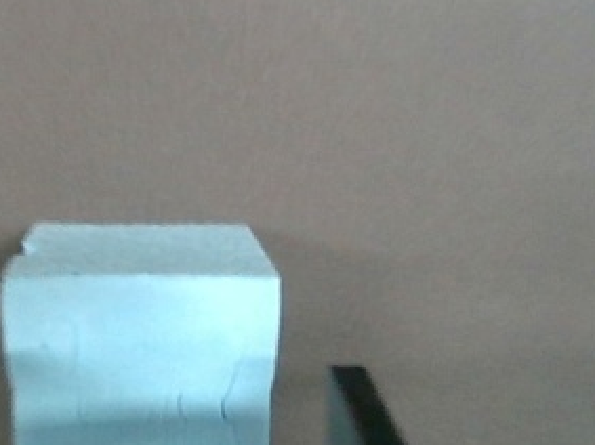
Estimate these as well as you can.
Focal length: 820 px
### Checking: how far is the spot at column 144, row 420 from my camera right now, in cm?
16.6 cm

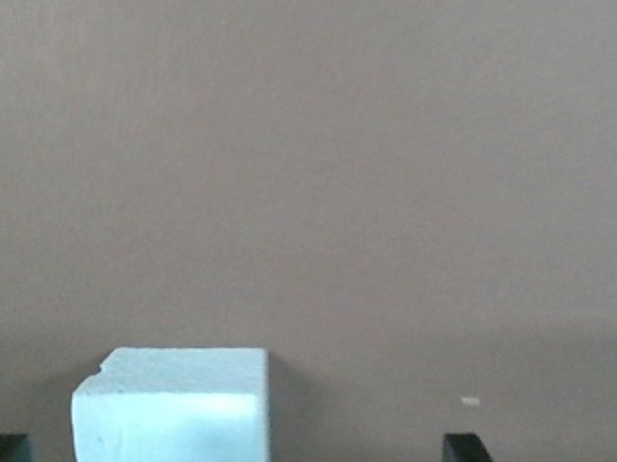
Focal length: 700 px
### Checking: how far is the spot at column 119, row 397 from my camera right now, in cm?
22.1 cm

